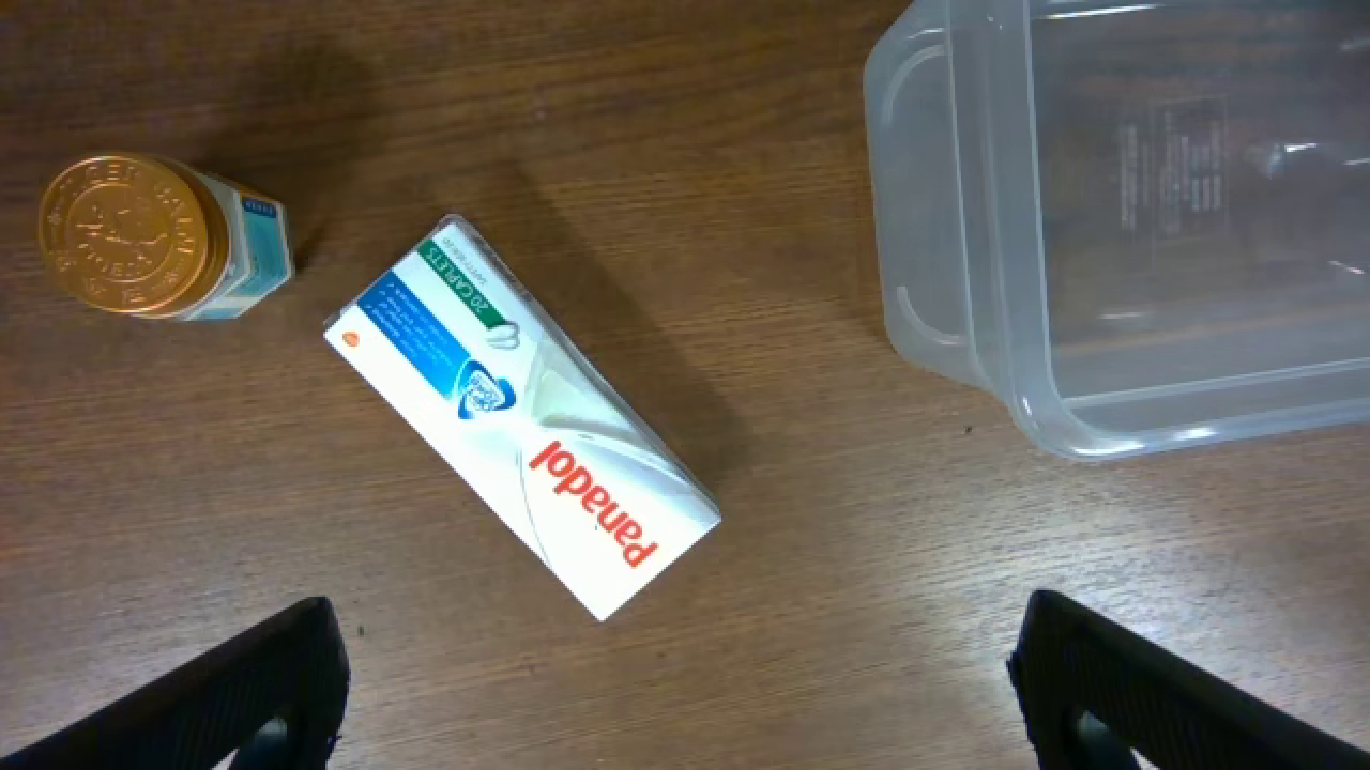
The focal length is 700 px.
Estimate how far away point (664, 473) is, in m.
0.212
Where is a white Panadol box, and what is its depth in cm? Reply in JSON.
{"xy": [525, 437], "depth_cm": 20.4}
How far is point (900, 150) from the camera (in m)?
0.234
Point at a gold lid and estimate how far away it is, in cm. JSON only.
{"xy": [140, 236], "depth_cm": 16.5}
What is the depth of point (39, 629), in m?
0.224
